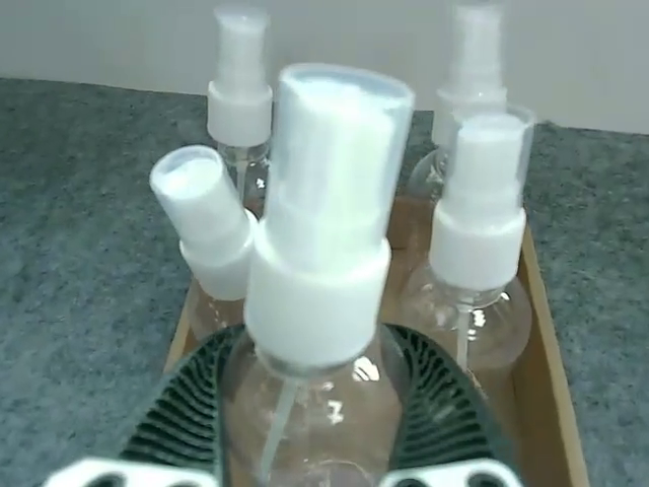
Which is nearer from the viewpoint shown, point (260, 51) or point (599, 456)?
point (260, 51)

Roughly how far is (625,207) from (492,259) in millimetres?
205

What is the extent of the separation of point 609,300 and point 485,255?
16.0 centimetres

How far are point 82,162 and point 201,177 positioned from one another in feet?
0.917

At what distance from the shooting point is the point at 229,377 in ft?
0.309

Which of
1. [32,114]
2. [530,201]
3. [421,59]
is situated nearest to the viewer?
[530,201]

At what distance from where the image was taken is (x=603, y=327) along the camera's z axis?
0.225 metres

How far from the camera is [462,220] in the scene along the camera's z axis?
0.370ft

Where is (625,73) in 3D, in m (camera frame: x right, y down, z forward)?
(0.176, -0.104, 0.278)

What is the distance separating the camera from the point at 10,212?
1.028 feet

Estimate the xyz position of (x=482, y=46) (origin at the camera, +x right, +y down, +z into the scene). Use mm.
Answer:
(43, -58, 134)

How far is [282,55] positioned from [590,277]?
0.816 ft

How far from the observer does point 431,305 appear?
13.9cm

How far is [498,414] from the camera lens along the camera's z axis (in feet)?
0.665

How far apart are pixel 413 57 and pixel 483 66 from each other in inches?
7.31

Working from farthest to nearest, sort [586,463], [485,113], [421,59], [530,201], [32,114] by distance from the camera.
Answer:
[32,114]
[421,59]
[530,201]
[586,463]
[485,113]

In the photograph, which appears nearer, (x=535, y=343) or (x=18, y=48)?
(x=535, y=343)

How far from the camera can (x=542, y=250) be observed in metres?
0.257

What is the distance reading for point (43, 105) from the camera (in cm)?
39.1

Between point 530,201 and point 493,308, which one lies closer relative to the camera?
point 493,308

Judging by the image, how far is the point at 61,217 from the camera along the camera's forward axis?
305mm

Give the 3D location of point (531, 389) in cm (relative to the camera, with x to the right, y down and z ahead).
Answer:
(8.1, 6.0, 18.8)

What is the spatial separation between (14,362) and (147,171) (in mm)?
146
